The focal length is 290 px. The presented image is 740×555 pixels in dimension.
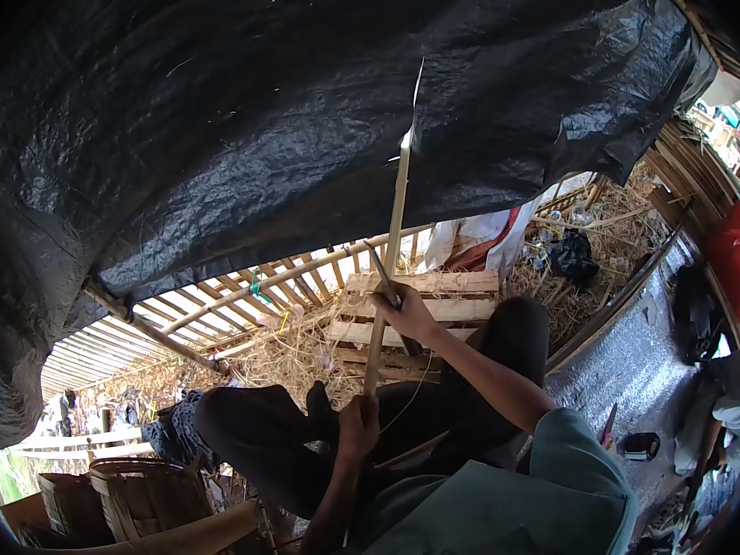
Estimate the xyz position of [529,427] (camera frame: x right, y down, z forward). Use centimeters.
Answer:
(25.1, 23.4, 34.7)

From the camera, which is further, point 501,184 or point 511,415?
point 501,184

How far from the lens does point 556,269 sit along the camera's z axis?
4.549 feet

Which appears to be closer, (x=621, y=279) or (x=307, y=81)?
(x=307, y=81)

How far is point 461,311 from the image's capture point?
980 mm

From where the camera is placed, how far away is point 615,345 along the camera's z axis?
1.994 feet

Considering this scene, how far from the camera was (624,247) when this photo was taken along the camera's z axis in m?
1.38

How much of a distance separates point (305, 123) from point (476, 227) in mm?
823

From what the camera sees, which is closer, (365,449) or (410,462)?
(365,449)

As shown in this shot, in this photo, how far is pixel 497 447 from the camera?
1.308ft

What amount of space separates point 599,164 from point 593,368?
1.05 m

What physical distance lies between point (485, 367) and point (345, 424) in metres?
0.23

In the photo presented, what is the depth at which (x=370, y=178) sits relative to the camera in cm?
68.6

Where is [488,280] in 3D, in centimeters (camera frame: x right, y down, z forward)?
(45.1, 1.2, 101.6)

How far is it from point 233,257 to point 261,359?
684 millimetres

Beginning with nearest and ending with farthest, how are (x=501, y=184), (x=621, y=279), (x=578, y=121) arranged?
1. (x=578, y=121)
2. (x=501, y=184)
3. (x=621, y=279)

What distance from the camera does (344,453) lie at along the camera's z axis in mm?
373

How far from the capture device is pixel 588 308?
1.21 m

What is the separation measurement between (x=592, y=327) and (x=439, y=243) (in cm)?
71.3

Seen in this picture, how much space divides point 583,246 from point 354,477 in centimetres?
165.3

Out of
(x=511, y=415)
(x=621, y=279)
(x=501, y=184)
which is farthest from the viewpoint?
(x=621, y=279)

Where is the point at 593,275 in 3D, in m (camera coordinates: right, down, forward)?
(1.320, -0.008, 1.298)

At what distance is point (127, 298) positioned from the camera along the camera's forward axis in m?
0.76
